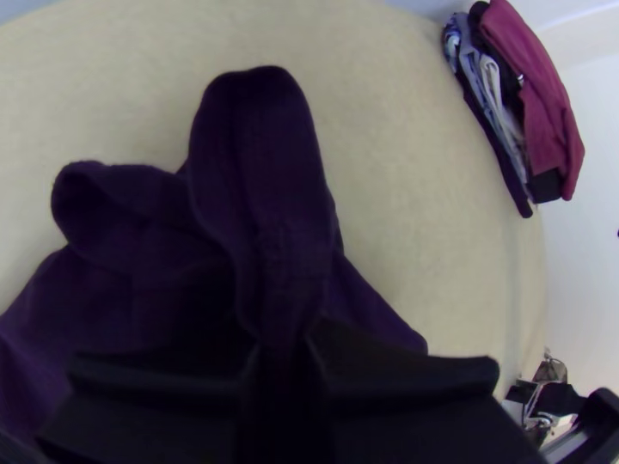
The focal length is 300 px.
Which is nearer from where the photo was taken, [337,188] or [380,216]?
[337,188]

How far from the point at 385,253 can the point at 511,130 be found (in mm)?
295

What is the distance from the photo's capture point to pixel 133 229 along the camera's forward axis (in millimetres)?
131

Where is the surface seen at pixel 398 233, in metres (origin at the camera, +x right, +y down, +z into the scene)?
(0.078, 0.001, 0.251)

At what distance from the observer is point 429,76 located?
0.308 m

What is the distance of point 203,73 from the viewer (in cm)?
17.2

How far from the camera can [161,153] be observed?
0.515 ft

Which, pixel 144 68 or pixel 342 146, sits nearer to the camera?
pixel 144 68

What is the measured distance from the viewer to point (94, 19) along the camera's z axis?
0.423 ft

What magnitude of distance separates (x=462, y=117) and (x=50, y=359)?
47.9cm

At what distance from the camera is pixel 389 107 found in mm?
260

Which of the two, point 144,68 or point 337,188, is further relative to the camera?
point 337,188

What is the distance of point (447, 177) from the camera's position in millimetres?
300

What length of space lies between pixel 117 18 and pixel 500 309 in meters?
0.554

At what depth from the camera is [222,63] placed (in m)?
0.179

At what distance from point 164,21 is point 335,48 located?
15.0 centimetres

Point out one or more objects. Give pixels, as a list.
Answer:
- t-shirt (260, 171)

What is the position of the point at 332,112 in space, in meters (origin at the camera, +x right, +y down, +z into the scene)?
(0.020, -0.096, 0.224)
